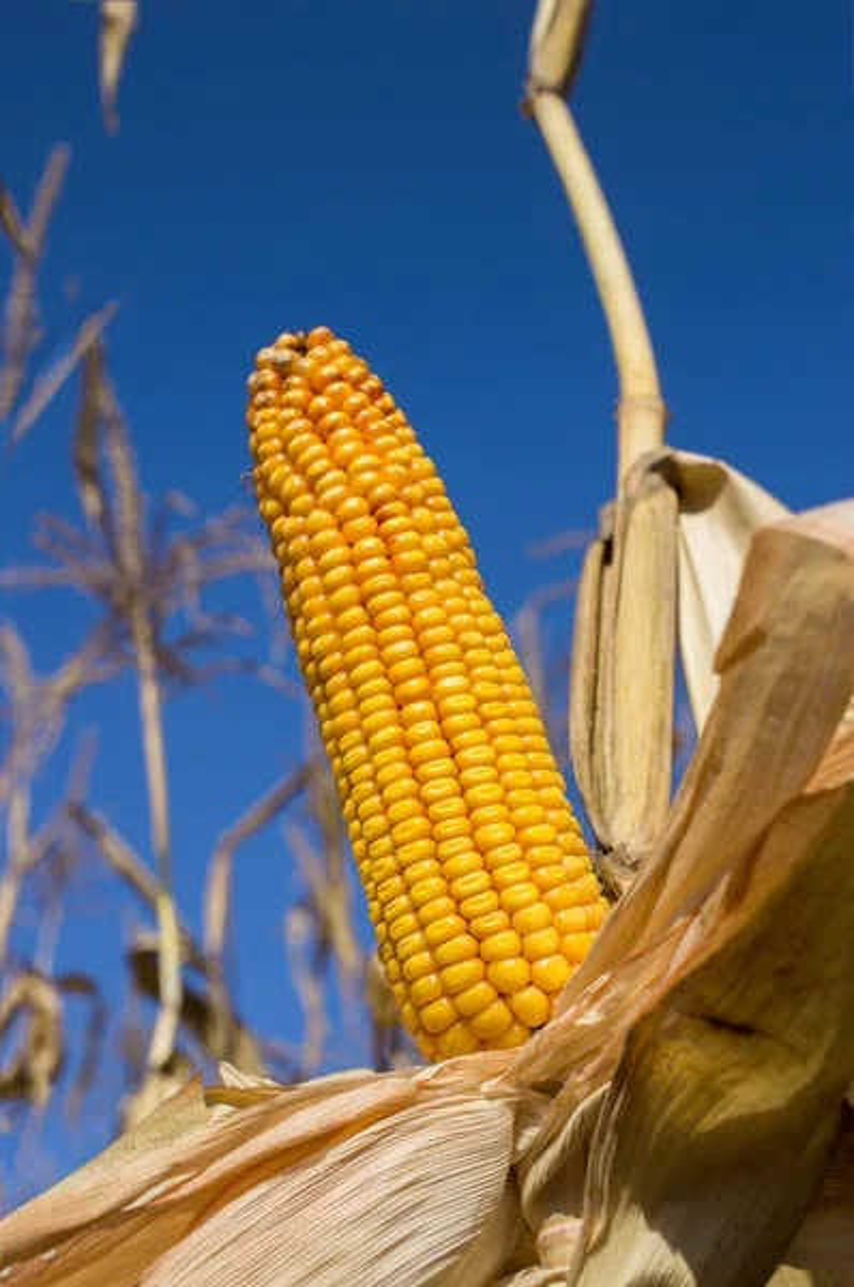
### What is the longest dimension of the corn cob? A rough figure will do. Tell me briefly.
Somewhere around 175 mm.

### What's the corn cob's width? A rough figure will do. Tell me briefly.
Best guess: 50 mm.

